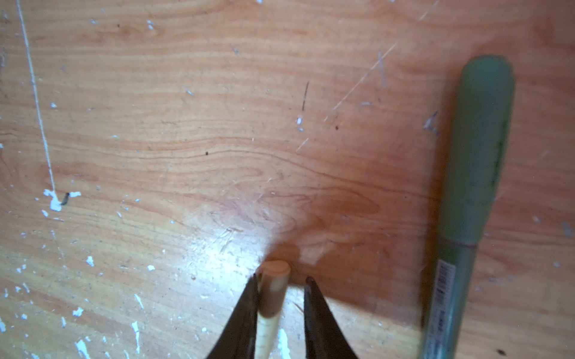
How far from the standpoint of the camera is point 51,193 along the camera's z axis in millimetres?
136

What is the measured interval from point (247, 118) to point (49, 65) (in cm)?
13.2

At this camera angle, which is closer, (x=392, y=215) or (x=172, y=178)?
(x=392, y=215)

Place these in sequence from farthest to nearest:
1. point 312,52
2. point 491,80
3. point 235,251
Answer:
point 235,251 → point 312,52 → point 491,80

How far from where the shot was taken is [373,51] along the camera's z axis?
80 mm

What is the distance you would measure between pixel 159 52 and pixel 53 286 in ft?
0.588

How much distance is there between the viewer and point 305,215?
96 mm

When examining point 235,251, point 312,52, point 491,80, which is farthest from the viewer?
point 235,251

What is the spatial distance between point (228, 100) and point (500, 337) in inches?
5.99

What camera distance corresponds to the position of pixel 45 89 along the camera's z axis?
0.411 feet

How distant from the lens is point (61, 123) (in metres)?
0.126

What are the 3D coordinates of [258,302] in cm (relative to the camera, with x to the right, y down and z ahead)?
(-1.1, 5.7, 9.6)

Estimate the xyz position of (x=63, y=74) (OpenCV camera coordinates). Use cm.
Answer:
(-13.1, -5.6, 12.0)

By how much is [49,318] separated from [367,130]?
0.258m

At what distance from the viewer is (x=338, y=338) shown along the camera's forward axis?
6.2cm

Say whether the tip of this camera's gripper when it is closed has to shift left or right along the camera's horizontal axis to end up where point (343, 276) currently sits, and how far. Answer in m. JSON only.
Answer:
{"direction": "right", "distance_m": 0.029}

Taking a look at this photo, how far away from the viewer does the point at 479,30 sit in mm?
72

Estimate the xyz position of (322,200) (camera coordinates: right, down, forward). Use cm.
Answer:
(1.9, 1.1, 9.3)

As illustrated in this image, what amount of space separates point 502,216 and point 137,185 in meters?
0.175

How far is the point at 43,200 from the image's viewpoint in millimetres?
139

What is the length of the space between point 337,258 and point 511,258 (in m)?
0.066

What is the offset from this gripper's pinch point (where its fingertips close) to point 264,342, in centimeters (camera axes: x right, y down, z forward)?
(-0.9, 2.9, 0.7)

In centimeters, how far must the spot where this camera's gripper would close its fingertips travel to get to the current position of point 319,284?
1.9

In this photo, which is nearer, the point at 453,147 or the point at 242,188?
the point at 453,147

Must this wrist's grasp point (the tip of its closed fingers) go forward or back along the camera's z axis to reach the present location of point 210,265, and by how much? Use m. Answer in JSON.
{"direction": "forward", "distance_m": 0.018}

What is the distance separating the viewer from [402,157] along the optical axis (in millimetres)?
83
